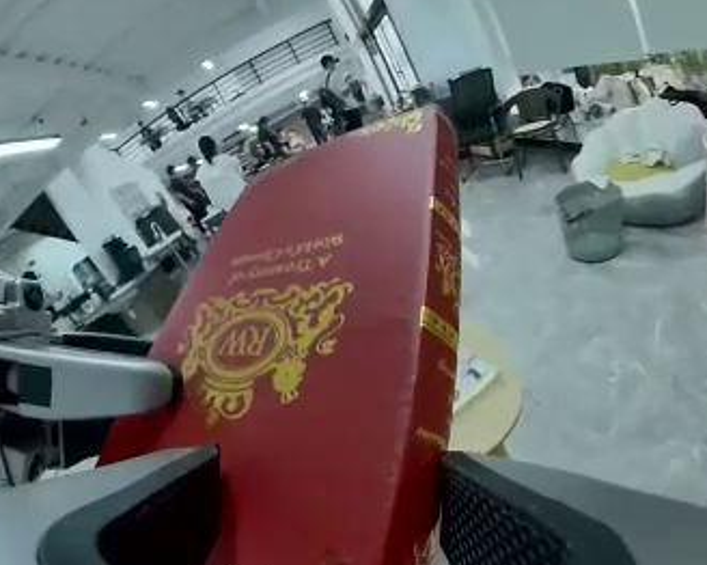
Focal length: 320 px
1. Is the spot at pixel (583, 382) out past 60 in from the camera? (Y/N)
N
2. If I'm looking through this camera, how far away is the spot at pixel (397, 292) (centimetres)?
about 10.1 cm
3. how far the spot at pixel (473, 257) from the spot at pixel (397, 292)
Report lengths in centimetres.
about 192.7 cm
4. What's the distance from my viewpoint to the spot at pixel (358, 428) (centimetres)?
about 8.1 cm
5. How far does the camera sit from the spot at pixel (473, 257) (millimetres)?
about 1893 mm
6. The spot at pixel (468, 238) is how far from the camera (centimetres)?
about 210.9 cm
